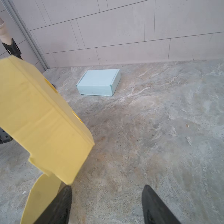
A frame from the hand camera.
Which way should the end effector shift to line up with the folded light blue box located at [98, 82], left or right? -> To reach the folded light blue box located at [98, 82], the hand has to go left.
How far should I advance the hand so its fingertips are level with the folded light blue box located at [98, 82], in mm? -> Only counting the approach direction, the folded light blue box located at [98, 82] is forward of the fingertip plane by 426 mm.
